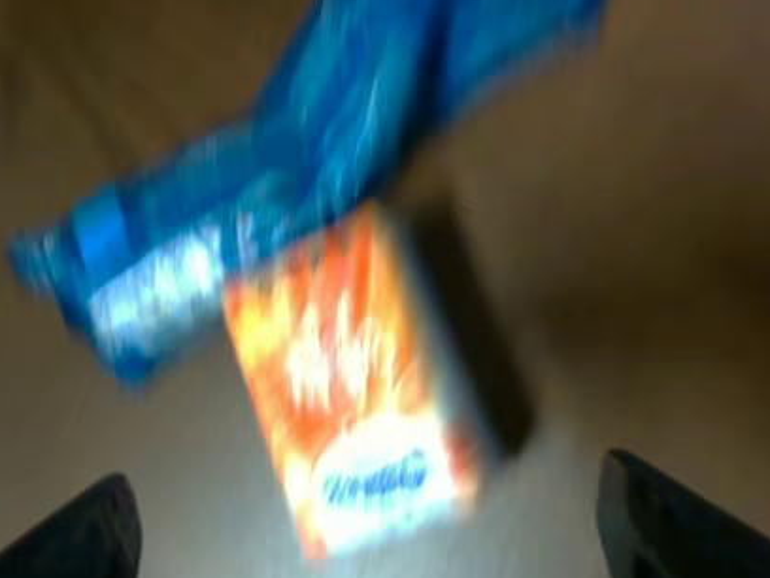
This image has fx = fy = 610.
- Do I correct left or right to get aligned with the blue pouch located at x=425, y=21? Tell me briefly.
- From what I can see, right.
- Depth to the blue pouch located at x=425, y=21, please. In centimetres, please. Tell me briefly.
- 14.4cm or so.
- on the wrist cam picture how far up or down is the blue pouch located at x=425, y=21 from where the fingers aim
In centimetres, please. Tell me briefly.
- I'd say 6.9cm up.
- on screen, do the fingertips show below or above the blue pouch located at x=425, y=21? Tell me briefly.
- The fingertips appear below the blue pouch located at x=425, y=21 in the 2D image.
